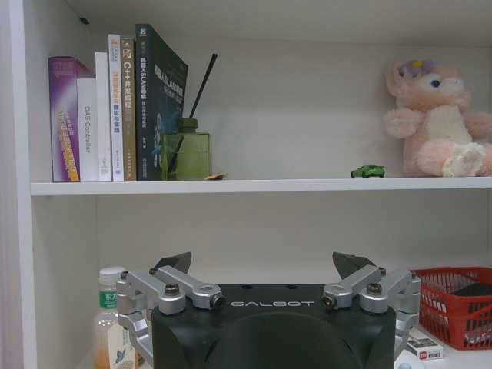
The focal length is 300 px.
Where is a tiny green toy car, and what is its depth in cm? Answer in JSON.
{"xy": [367, 171], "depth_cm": 55.8}
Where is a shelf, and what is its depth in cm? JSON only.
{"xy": [261, 185], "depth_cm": 46.5}
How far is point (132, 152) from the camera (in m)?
0.494
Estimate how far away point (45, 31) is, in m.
0.478
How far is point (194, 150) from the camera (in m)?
0.566
